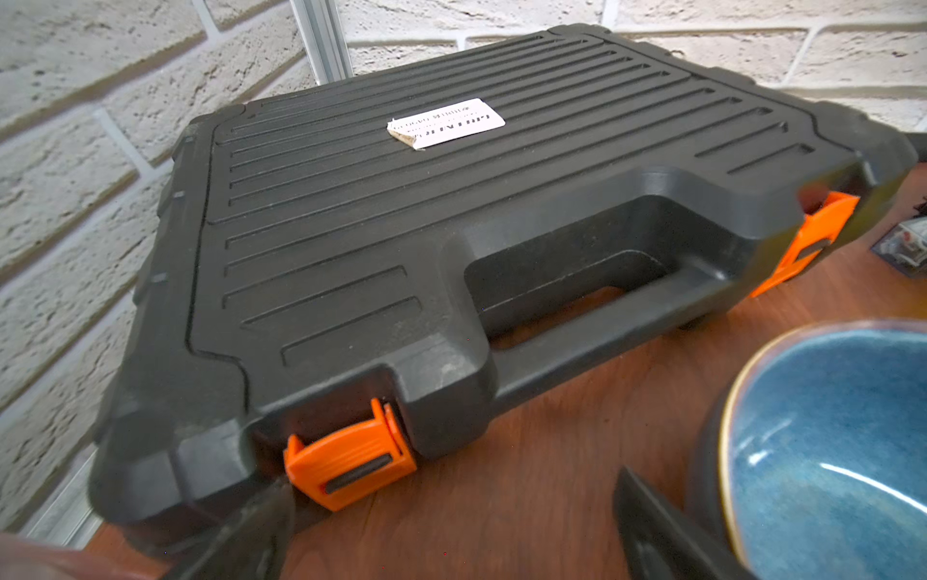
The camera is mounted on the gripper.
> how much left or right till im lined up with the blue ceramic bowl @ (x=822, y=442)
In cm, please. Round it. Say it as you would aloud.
right: fifteen centimetres
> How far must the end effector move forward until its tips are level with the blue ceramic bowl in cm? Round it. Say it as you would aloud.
three centimetres
